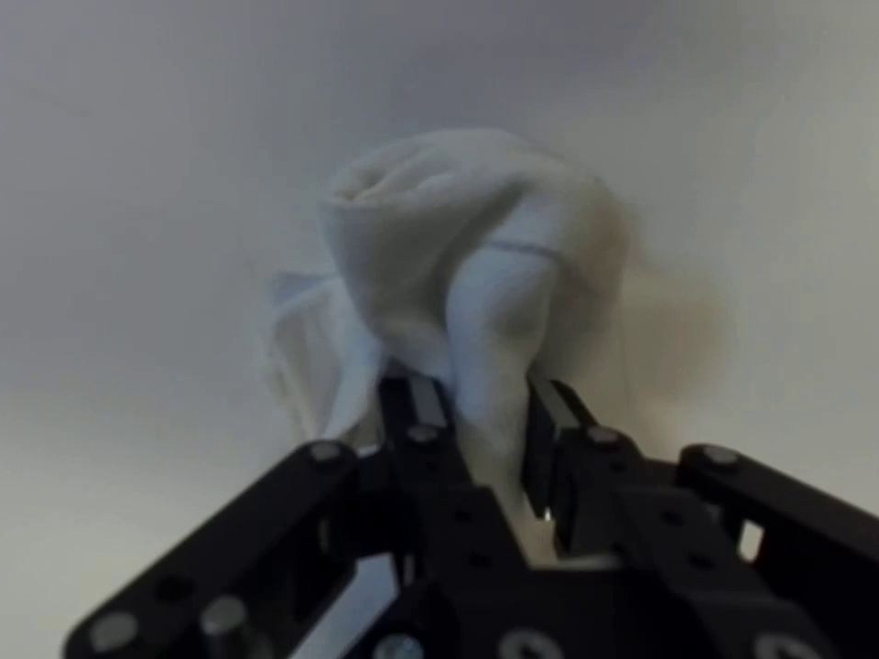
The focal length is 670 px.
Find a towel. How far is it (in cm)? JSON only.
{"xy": [473, 227], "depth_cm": 15.3}
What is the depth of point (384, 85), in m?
0.169
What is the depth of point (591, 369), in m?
0.176
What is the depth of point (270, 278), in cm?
18.1
